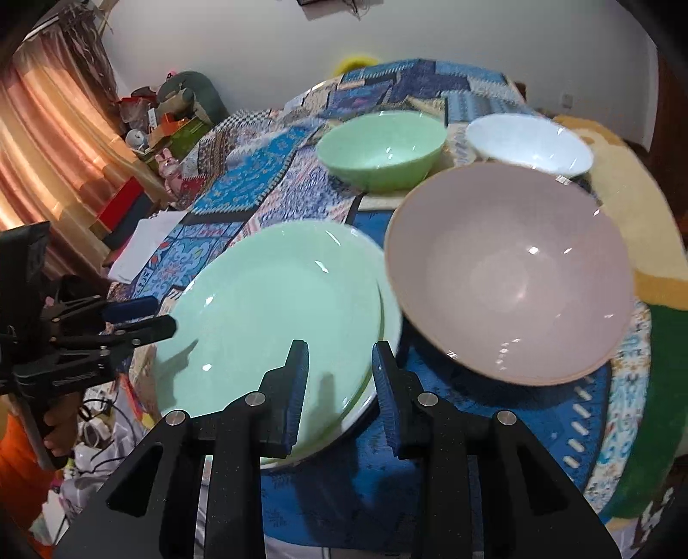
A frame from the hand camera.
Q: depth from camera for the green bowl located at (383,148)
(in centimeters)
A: 30.0
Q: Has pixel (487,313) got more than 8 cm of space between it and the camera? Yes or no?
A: yes
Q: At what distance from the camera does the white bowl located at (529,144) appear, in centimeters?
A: 21.5
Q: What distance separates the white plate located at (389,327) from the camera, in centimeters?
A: 12.7
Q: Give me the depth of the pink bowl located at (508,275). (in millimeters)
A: 155
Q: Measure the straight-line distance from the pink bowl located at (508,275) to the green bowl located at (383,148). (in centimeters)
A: 22.7
